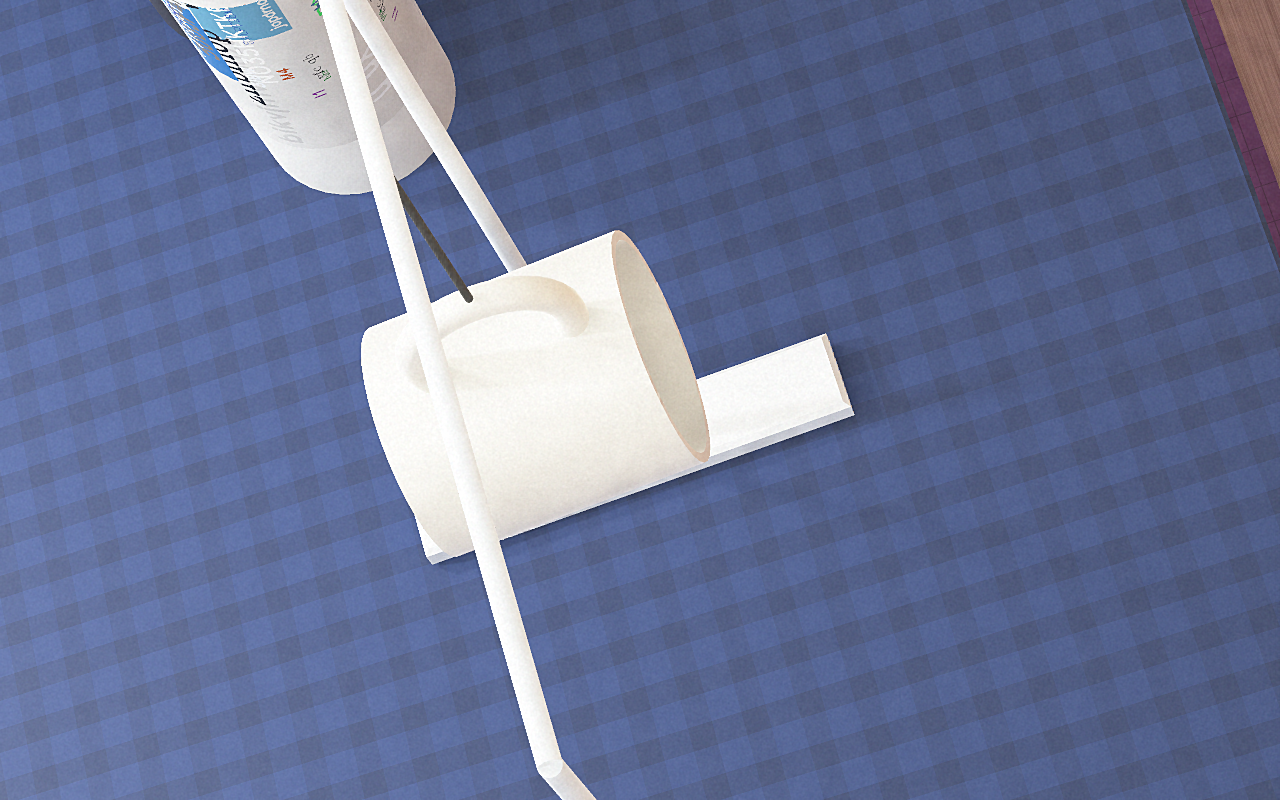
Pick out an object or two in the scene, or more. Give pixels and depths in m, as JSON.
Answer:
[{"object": "mug", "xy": [542, 392], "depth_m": 1.023}]

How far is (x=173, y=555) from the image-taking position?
131.4 centimetres

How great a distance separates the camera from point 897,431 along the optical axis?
1.271 meters

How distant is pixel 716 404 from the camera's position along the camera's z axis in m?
1.276

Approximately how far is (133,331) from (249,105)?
0.358 ft

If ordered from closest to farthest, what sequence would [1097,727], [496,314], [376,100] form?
[496,314] → [1097,727] → [376,100]

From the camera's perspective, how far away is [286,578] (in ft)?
4.268

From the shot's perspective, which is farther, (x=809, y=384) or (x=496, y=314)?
(x=809, y=384)

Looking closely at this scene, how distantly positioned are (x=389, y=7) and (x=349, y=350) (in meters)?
0.132

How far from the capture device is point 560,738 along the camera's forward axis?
4.119 feet

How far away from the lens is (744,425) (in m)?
1.271

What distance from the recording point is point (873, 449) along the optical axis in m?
1.270

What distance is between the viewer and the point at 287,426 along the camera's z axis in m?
1.324

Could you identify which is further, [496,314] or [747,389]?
[747,389]

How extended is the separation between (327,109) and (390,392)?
11.01 inches

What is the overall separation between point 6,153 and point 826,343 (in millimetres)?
341

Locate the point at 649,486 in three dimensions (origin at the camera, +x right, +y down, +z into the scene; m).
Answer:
(0.003, 0.031, 1.280)

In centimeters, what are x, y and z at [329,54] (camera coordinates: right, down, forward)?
(-10.9, -12.1, 126.1)
